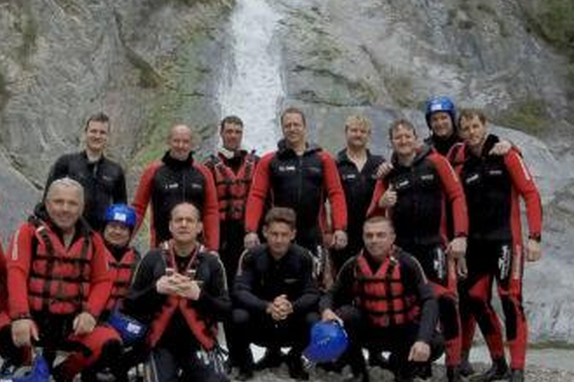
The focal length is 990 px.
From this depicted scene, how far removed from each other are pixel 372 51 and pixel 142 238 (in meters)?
11.6

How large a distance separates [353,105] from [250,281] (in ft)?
55.0

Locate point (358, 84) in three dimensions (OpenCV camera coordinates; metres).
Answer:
(1.86, -2.76, 25.52)

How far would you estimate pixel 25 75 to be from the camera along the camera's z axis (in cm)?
2113

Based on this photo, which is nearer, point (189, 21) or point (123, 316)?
point (123, 316)

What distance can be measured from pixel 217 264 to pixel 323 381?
1440 millimetres

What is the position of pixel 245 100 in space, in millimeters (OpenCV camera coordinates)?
(-1036, -2256, 24501)

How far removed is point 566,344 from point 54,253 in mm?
13157

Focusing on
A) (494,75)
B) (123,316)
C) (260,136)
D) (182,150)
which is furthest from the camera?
(494,75)

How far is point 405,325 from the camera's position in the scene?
829 cm

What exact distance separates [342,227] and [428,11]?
21543 millimetres

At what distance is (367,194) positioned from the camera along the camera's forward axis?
9.09 m

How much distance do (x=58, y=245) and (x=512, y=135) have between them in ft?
62.7

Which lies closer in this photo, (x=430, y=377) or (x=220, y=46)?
(x=430, y=377)

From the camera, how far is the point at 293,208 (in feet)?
29.7

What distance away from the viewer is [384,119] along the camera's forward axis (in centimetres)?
2416

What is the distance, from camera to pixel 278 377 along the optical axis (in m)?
8.53

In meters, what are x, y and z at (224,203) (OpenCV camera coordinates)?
(-0.60, 0.12, 9.51)

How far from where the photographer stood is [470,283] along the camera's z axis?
8835 mm

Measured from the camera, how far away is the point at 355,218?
916 cm

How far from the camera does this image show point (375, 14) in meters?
29.4

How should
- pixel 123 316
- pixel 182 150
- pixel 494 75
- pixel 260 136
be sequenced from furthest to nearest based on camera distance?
pixel 494 75
pixel 260 136
pixel 182 150
pixel 123 316
